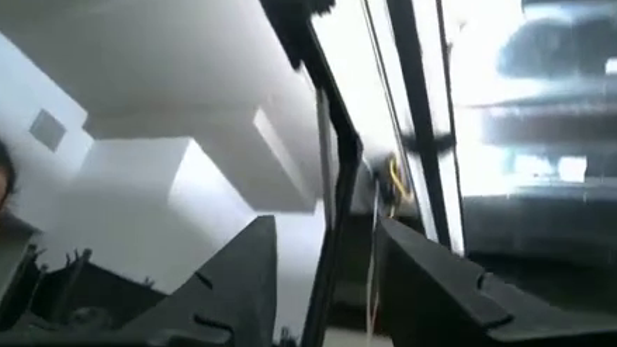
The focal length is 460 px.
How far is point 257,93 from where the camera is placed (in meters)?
3.123

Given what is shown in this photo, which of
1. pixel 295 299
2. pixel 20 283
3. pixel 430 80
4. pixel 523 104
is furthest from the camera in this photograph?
pixel 295 299

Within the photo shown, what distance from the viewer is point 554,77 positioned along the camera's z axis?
5.231 ft

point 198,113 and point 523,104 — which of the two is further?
point 198,113

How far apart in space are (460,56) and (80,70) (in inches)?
111.23

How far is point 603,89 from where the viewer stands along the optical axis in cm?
158.1

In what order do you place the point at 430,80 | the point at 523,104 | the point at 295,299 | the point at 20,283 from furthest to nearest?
the point at 295,299, the point at 20,283, the point at 523,104, the point at 430,80

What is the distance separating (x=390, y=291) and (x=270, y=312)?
0.024 m

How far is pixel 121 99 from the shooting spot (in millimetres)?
3492

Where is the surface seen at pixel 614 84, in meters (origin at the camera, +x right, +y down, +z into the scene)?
(1.029, -0.299, 1.550)

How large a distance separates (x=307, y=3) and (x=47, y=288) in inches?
94.64

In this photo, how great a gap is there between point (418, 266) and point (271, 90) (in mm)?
3051

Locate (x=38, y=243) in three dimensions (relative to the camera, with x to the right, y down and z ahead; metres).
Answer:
(-2.074, 0.540, 3.409)

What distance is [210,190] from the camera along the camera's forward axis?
3.596 meters

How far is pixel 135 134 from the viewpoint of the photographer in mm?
3636

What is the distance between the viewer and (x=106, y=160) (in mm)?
3699

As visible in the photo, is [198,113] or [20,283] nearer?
[20,283]

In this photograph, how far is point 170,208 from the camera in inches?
129.29

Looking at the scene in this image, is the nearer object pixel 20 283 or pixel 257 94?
pixel 20 283

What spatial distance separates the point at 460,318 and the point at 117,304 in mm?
2610

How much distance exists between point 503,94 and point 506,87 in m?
0.044

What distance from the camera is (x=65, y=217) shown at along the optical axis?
3.456 metres

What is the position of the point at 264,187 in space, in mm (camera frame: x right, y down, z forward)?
(-370, 116, 3852)
